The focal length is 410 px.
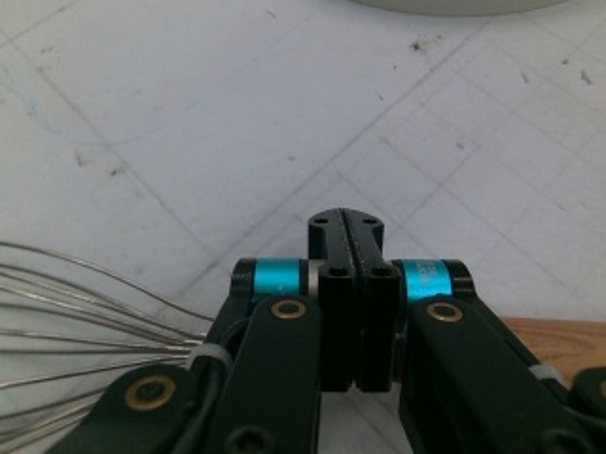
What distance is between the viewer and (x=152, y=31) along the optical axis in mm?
154

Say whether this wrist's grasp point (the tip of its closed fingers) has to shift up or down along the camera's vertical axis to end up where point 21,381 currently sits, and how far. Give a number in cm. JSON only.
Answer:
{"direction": "down", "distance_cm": 3.3}

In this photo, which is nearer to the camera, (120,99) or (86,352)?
(86,352)

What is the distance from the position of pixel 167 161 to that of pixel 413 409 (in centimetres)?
10.2

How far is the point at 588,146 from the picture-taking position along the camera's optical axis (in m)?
0.131

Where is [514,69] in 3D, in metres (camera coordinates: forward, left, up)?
(0.143, -0.074, 0.055)

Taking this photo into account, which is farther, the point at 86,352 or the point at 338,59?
the point at 338,59

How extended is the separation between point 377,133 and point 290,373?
97 mm

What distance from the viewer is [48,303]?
11.5 centimetres

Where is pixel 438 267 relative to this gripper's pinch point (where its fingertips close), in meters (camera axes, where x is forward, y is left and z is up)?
(-0.032, -0.017, -0.001)

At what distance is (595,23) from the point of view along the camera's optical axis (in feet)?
0.494

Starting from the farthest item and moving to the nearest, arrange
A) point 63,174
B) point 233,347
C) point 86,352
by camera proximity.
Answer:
point 63,174
point 86,352
point 233,347

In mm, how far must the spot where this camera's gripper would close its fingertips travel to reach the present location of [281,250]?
17

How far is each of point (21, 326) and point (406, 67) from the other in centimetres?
14.5

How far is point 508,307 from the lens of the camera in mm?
112

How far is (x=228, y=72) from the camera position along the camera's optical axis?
146mm

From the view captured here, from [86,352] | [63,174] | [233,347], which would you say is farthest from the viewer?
[63,174]

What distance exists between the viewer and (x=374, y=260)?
8.1 cm

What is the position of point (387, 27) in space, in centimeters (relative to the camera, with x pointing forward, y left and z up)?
(15.2, -3.1, 7.4)

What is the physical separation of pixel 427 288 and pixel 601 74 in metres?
0.120

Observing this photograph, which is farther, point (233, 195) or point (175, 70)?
point (175, 70)

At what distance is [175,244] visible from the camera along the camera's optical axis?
121mm

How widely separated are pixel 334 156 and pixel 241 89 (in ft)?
0.136

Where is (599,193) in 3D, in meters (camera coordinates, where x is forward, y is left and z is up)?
(0.124, -0.090, 0.010)

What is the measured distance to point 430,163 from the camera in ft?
0.425

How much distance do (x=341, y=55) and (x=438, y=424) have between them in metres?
0.125

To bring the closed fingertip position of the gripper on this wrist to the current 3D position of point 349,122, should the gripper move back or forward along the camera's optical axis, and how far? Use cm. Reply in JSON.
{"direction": "forward", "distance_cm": 2.3}
